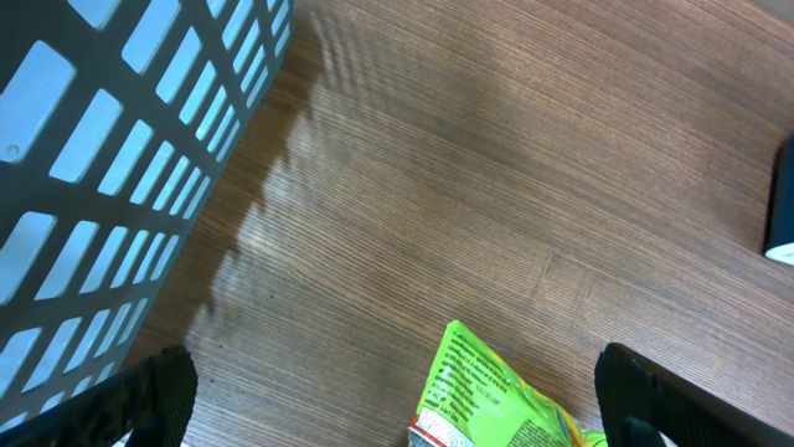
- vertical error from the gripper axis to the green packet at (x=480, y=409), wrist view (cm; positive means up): -14.1
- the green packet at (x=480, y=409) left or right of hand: right
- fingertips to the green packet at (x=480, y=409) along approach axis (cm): 10.4
